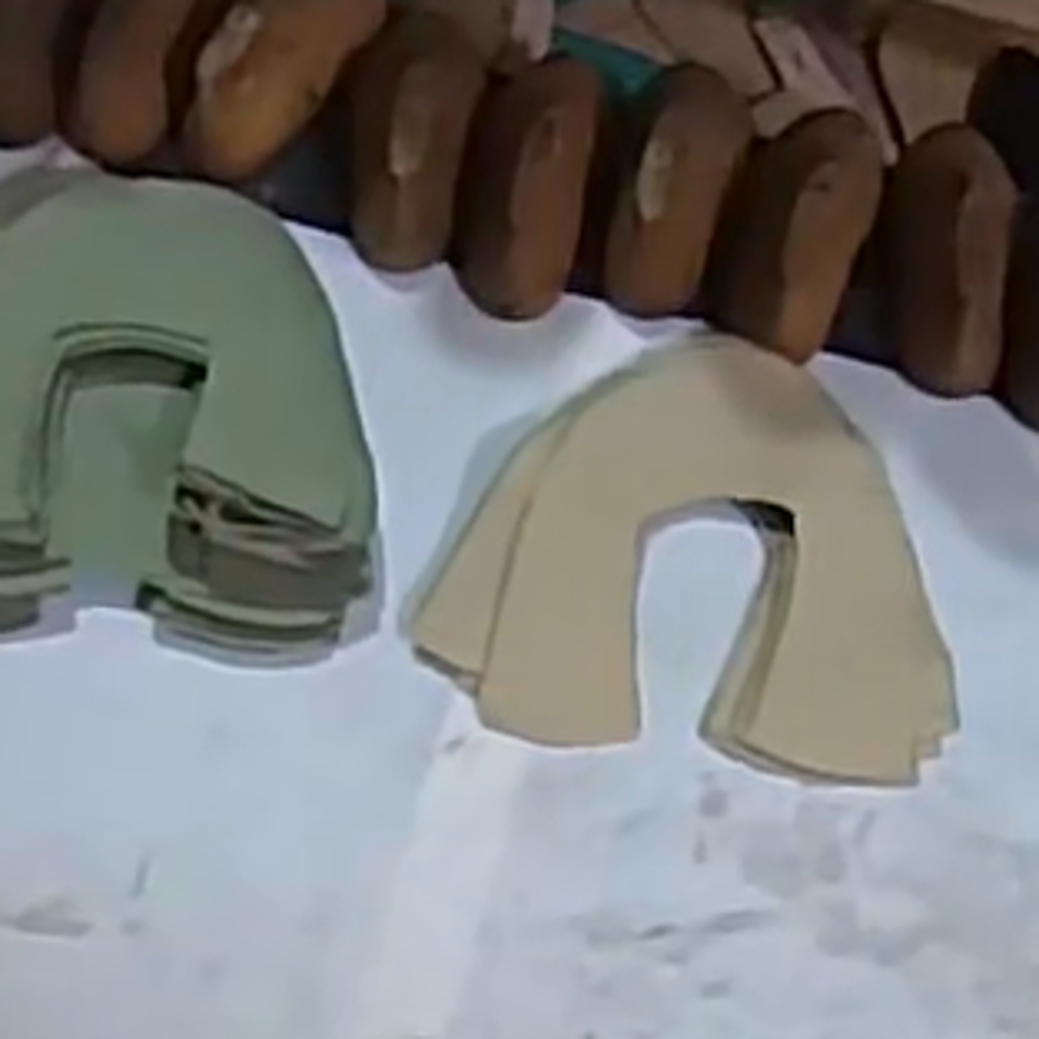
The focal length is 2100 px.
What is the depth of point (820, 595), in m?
0.726
